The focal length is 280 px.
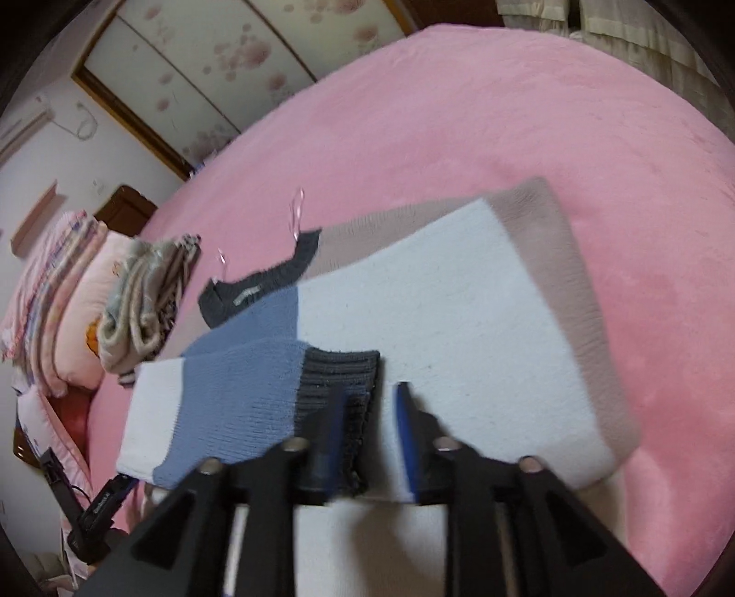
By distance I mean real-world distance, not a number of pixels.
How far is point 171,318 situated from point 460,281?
0.45m

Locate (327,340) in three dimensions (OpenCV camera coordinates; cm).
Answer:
(-2.6, 1.5, 17.5)

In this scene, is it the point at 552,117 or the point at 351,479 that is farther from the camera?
the point at 552,117

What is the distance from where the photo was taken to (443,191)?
0.19m

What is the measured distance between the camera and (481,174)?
0.18 metres

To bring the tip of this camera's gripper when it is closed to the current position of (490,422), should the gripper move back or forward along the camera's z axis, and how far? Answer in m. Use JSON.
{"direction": "back", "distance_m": 0.020}

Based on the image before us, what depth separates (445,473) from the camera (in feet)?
0.23

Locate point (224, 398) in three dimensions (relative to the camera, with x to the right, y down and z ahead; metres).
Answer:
(-0.109, 0.062, 0.188)

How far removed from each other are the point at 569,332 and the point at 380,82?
604mm

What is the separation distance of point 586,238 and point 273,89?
216.8cm

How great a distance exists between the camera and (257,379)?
7.04 inches

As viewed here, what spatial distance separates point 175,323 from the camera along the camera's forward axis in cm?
38.2

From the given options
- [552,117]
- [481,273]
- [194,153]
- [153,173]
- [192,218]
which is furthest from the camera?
[194,153]

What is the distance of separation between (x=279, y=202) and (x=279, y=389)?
26.8cm

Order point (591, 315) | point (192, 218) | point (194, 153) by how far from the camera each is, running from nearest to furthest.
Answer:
1. point (591, 315)
2. point (192, 218)
3. point (194, 153)

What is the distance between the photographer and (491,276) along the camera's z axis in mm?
137

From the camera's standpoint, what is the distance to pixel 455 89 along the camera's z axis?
0.27 meters

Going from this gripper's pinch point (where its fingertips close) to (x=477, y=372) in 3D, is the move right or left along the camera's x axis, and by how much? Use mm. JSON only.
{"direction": "right", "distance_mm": 48}

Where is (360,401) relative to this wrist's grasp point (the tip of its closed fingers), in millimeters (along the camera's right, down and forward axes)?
(-5, 6, 6)

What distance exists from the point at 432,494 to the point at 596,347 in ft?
0.33

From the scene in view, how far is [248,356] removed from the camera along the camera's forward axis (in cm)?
19.5

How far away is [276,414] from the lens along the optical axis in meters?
0.16

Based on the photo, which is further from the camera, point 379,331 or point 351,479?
point 379,331

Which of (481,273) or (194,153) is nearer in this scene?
(481,273)

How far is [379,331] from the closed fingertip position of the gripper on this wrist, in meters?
0.04

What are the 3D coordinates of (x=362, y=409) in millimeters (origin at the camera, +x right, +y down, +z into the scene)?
(-3, 46, 134)

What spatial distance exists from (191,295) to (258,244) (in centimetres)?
17.1
